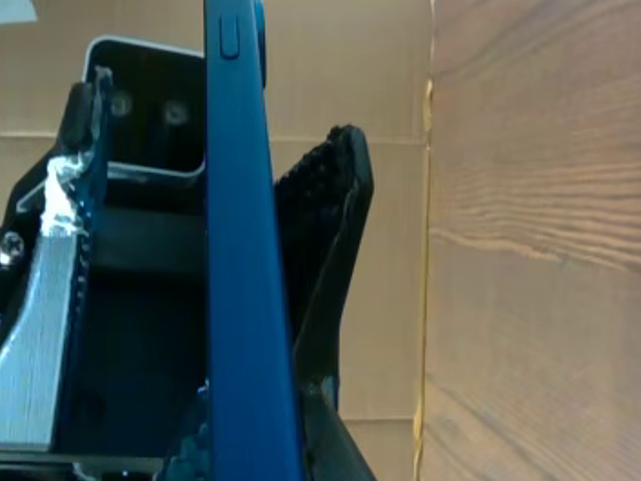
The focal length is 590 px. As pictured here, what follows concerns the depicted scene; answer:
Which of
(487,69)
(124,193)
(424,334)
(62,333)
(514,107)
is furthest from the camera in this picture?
(424,334)

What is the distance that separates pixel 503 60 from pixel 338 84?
23.4cm

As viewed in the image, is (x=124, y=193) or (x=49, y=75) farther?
(x=49, y=75)

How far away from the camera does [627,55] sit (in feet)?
1.502

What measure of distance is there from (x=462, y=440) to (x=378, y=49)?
0.503m

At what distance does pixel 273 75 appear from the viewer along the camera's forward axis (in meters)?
0.776

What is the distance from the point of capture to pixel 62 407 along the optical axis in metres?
0.123

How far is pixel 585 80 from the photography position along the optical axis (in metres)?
0.505

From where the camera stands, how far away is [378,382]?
836 millimetres

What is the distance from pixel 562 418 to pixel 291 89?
494mm

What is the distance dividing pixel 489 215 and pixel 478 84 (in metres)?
0.150

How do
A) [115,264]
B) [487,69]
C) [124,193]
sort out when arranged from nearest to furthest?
[115,264] → [124,193] → [487,69]

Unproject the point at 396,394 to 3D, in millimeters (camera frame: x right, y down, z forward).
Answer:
(102, 213, 841)

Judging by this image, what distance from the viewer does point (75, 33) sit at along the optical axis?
2.368 feet

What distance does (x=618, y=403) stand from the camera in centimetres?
47.0

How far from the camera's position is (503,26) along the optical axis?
630 mm

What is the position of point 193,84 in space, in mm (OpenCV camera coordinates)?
(-41, -50, 183)

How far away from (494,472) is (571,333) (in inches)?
8.06

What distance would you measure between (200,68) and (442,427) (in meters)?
0.684

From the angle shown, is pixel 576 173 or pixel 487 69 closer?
pixel 576 173

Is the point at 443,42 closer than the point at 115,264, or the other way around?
the point at 115,264

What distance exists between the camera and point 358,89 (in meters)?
0.800

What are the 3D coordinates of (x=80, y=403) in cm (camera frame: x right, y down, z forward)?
(-5.4, 3.7, 12.7)
